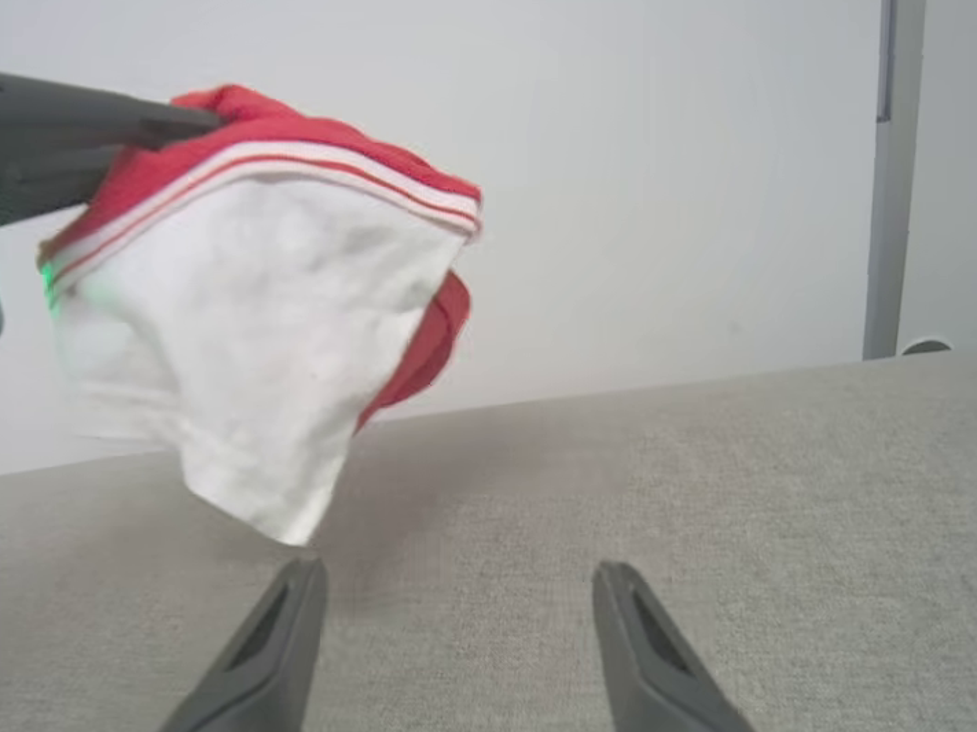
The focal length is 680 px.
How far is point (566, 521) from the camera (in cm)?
28.4
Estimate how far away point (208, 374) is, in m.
0.212
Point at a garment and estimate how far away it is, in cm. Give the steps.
Location: (260, 298)
Opposite edges: (166, 442), (347, 125)
Span in pixels = sqrt((347 - 166)^2 + (442 - 125)^2) = 365 px
Physical span: about 11.8 cm
Depth = focal length * physical span / span in pixels = 680 * 11.8 / 365 = 22.0 cm
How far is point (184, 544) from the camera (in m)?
0.350
